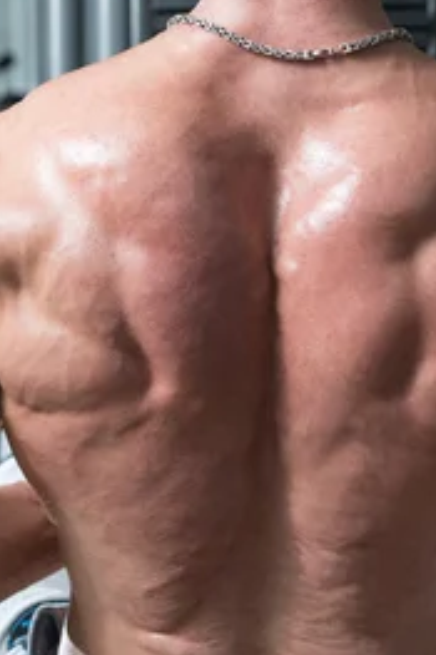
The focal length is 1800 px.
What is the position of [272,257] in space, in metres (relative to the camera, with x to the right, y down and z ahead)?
(0.03, -0.04, 1.12)

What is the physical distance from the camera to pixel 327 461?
3.78 ft

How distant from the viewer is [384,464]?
1.15 m

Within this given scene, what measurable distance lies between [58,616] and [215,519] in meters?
0.33

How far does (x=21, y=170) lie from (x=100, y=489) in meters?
0.21

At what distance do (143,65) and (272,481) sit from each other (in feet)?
0.92

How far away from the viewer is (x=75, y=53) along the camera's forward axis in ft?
9.74

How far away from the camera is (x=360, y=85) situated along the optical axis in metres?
1.14

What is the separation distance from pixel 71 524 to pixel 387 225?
30cm

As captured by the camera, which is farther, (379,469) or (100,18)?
(100,18)

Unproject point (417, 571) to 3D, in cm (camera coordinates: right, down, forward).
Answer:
(13, 16, 119)

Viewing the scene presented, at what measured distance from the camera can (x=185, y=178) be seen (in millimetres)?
1103

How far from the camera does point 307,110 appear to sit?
113cm

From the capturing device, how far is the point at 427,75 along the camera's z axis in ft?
3.77

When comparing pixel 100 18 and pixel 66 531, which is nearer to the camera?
pixel 66 531

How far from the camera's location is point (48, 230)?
110 cm

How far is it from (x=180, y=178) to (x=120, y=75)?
0.29 ft

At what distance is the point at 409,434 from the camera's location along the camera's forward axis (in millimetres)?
1141

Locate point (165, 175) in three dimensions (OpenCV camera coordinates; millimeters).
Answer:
(-32, -93, 1102)

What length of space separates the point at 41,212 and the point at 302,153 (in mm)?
166
